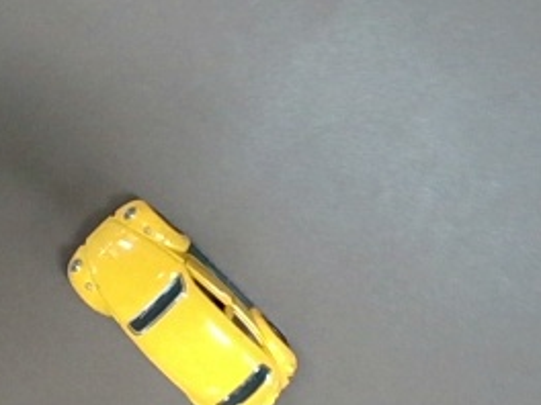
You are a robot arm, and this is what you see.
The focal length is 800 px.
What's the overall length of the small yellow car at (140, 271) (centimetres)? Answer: Estimated 9.9 cm.
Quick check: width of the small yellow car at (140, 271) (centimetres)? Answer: Just about 4.3 cm.
